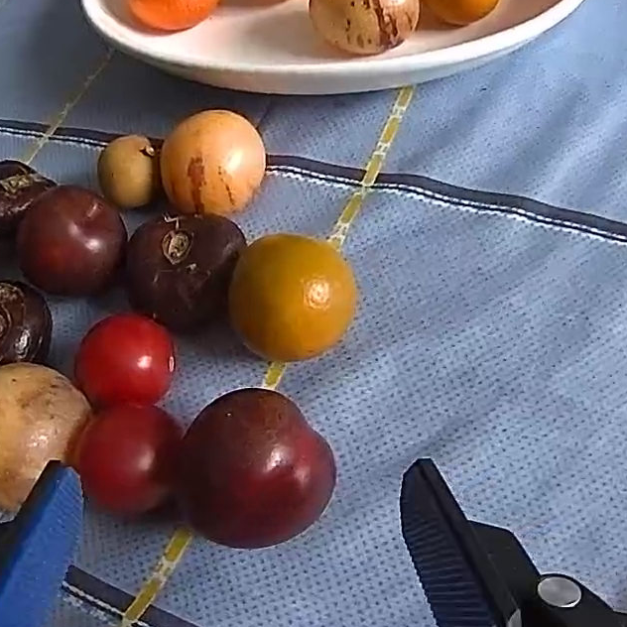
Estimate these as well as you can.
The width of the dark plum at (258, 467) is 39 millimeters.
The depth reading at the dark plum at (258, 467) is 139 millimeters.
